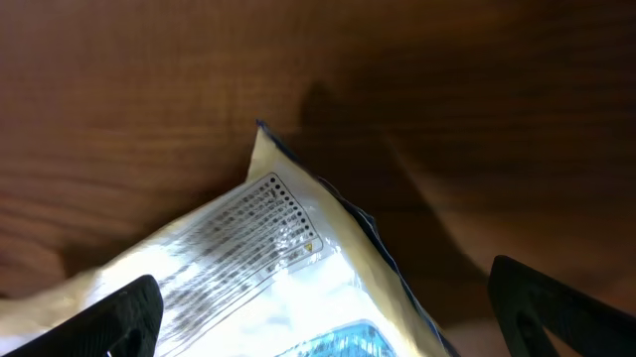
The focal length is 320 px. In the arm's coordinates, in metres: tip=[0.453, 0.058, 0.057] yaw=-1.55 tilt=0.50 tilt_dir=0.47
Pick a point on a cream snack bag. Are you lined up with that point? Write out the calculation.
Cream snack bag: at (272, 268)
Where the gripper would land: (337, 262)
Gap right in the picture ≈ -0.028 m
Gap up in the picture ≈ -0.003 m
Picture right, in the arm's axes = (cos(yaw), sin(yaw)) = (cos(-1.55), sin(-1.55)) = (0.021, -1.000)
Picture up, in the arm's axes = (-sin(yaw), cos(yaw)) = (1.000, 0.021)
Move = gap right × picture right + gap up × picture up = -0.028 × (0.021, -1.000) + (-0.003) × (1.000, 0.021) = (-0.004, 0.028) m
Target = tip + move = (0.453, 0.058) + (-0.004, 0.028) = (0.449, 0.086) m
Length of the move = √((-0.004)² + 0.028²) = 0.028 m
Lined up (within 0.02 m)? 0.028 ≥ 0.02, so no
